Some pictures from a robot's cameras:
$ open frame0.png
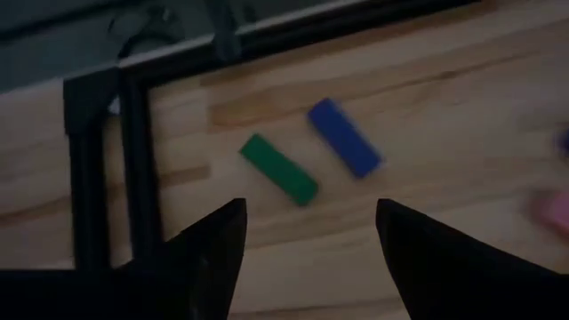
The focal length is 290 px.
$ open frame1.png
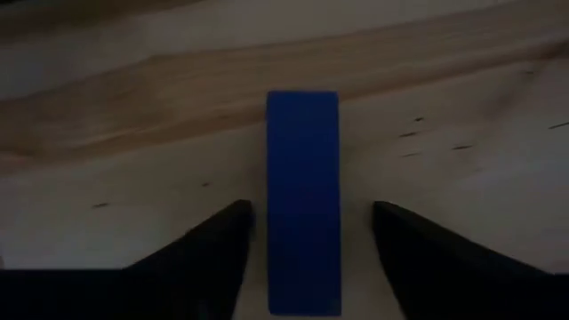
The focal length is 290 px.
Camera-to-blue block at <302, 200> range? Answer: 8.9 centimetres
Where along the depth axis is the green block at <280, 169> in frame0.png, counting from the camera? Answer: 25.4 centimetres
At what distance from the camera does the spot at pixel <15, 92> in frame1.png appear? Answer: 11.1 centimetres
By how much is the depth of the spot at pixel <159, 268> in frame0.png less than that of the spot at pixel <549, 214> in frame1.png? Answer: 5.0 centimetres
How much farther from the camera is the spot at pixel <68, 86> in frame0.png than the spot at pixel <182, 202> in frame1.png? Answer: 18.3 centimetres
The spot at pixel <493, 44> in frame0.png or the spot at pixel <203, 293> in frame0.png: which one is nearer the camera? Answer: the spot at pixel <203, 293> in frame0.png
